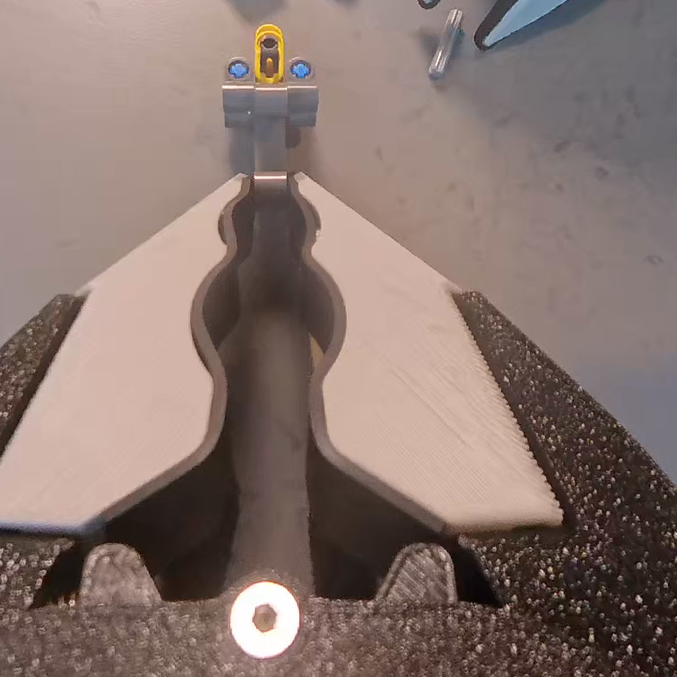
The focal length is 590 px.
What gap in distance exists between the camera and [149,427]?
7.5 cm

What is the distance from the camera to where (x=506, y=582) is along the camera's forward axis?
6.5 cm

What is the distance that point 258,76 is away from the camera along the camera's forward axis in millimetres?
140

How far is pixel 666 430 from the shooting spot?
0.177 meters

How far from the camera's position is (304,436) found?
6.01 inches

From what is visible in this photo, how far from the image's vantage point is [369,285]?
0.100 meters

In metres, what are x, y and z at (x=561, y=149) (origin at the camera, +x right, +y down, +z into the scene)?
(0.067, -0.059, 0.180)

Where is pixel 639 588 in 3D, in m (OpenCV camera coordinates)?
(0.029, 0.023, 0.067)

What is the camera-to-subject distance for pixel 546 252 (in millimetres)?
175

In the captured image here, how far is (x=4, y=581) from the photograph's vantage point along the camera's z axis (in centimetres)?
6.0

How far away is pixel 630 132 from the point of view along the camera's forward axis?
0.187 m
